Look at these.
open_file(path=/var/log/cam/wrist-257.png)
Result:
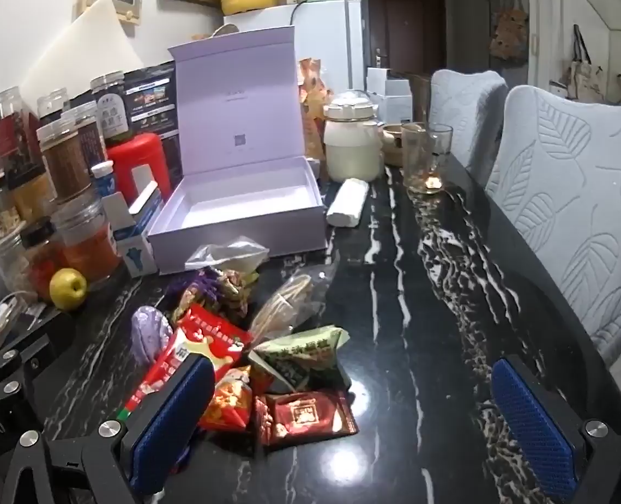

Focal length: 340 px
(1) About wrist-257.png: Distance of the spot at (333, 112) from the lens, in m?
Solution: 0.524 m
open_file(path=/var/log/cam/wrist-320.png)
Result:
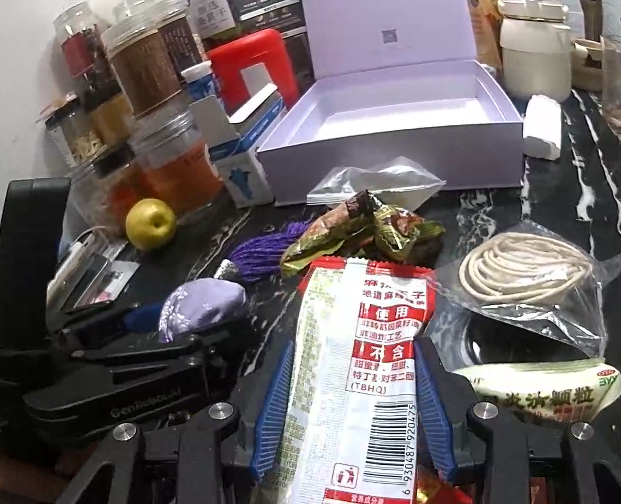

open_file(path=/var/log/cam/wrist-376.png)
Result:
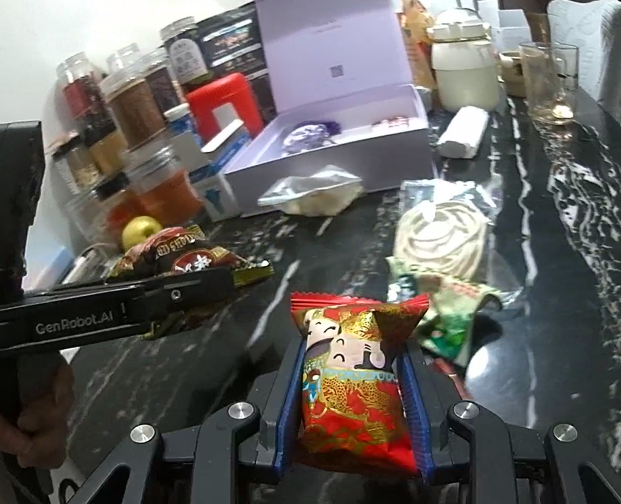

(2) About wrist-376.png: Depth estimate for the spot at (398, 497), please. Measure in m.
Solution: 0.119 m
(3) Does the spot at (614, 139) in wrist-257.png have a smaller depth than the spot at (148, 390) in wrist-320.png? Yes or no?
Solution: no
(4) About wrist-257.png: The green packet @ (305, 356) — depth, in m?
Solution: 0.229 m
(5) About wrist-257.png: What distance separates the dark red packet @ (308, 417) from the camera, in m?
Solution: 0.215 m
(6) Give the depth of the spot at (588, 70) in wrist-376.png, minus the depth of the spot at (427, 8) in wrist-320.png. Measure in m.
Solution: 0.100 m
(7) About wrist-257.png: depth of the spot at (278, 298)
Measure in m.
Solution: 0.279 m
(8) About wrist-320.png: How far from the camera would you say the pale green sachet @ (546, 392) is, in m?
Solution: 0.089 m
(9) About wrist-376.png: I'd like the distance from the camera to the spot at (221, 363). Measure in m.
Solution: 0.224 m
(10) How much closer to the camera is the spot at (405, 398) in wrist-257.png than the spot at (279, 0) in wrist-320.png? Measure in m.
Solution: 0.156 m
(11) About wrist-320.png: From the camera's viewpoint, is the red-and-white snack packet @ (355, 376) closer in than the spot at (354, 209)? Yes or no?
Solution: yes
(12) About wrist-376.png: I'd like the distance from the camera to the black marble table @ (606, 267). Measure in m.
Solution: 0.162 m
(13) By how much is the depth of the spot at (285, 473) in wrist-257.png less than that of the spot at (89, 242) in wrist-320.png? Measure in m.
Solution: 0.170 m
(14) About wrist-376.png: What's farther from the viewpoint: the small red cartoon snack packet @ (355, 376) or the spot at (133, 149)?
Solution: the spot at (133, 149)
